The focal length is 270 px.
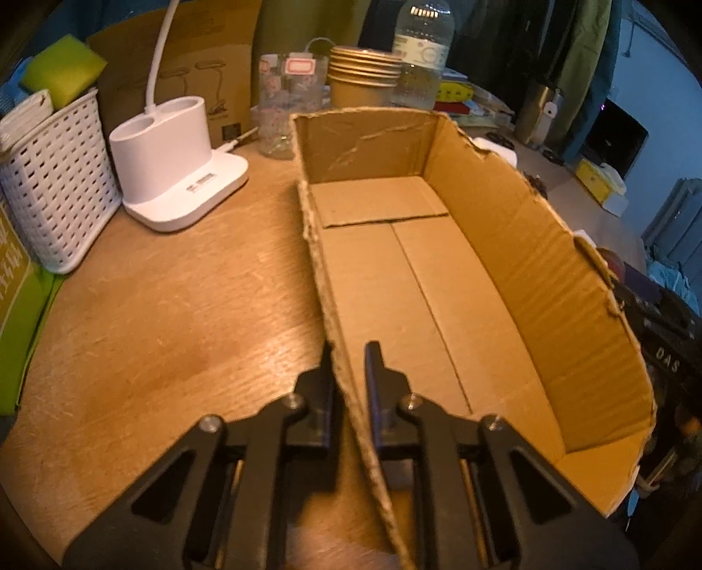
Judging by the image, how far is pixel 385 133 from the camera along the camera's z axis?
188 mm

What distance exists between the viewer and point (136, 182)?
0.148 meters

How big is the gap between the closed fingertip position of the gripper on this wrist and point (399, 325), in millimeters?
33

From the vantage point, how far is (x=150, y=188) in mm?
159

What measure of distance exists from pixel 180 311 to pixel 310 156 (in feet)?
0.476

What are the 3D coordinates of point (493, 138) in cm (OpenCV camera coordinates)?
(26.5, -26.4, 38.9)

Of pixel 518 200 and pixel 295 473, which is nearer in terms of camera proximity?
pixel 295 473

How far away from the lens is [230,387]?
0.370 ft

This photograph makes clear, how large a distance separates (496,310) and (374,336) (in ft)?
0.274

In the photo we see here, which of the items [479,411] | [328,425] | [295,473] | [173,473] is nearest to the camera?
[173,473]

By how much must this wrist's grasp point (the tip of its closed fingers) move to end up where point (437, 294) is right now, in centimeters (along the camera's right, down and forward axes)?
(5.4, -2.7, 2.6)

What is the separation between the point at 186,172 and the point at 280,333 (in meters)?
0.164

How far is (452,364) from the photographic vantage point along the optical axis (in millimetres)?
133

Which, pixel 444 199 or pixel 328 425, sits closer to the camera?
pixel 328 425

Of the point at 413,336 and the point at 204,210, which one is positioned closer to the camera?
the point at 413,336

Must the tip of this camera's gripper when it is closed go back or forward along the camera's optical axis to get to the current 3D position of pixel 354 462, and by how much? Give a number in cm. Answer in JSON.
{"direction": "back", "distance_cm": 2.9}

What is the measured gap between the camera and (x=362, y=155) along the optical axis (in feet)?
0.658

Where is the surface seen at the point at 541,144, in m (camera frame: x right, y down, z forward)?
(0.408, -0.294, 0.404)

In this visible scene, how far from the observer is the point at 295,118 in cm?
16.0

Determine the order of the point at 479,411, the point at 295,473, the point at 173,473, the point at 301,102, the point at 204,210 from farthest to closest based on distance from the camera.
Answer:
1. the point at 301,102
2. the point at 204,210
3. the point at 479,411
4. the point at 295,473
5. the point at 173,473

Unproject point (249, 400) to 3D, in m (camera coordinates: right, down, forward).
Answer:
(-0.046, 0.055, 0.111)

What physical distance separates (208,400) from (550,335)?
18.4 centimetres

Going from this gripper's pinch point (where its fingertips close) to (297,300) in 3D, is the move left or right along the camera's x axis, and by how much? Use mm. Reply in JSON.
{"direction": "left", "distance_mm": 28}

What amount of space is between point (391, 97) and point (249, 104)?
14.9 cm

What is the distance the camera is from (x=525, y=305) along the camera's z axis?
0.139 meters

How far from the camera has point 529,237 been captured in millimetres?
131

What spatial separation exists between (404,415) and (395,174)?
204 millimetres
